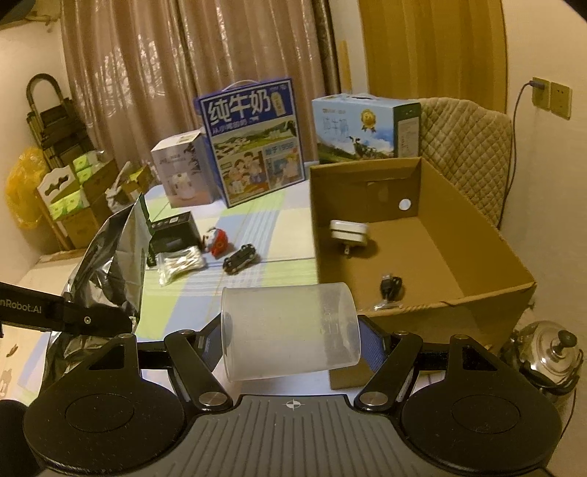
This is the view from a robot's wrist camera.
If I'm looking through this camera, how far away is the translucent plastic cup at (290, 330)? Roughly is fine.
That's 5 inches.
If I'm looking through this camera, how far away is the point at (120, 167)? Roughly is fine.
That's 66 inches.
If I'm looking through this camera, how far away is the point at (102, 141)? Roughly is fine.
That's 62 inches.
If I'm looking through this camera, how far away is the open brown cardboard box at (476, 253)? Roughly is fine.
That's 12 inches.
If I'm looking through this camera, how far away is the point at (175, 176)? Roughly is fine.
That's 26 inches.
